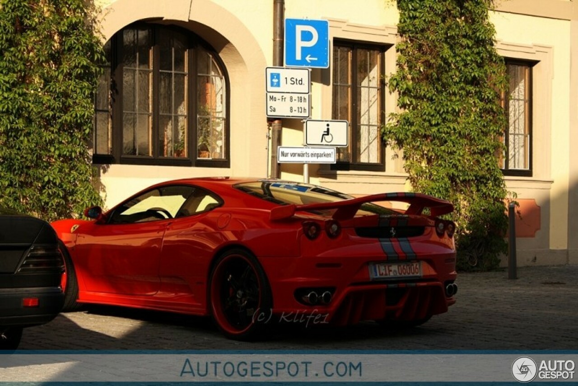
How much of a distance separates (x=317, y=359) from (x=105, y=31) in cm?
831

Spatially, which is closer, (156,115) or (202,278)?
(202,278)

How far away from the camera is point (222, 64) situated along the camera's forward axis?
16516 millimetres

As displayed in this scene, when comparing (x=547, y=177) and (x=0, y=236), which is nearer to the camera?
(x=0, y=236)

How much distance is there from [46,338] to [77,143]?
5.81m

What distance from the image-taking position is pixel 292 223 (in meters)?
8.45

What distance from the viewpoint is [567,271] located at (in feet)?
59.1

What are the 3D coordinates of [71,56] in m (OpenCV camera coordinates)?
(-2.83, -1.77, 14.02)

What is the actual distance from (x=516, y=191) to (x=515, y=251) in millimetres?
3440

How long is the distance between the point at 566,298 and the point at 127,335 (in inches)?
242

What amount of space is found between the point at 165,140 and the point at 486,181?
577 centimetres

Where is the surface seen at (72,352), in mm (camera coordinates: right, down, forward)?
(-1568, 1153, 7812)

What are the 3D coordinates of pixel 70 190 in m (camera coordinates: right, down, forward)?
(-2.84, -0.03, 14.01)

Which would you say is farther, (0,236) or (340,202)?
(340,202)

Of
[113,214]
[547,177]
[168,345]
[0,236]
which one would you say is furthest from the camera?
[547,177]

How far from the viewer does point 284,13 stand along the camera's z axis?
16391mm

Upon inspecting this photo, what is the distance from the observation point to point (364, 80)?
1783 centimetres

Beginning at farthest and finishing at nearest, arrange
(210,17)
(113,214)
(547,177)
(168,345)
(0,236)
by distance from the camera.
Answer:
(547,177) → (210,17) → (113,214) → (168,345) → (0,236)

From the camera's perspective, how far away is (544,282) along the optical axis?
615 inches

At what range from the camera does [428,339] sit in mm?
8875

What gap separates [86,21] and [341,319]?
758 centimetres

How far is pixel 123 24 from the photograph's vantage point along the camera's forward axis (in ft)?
49.0

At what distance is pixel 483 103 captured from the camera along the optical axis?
60.1 ft
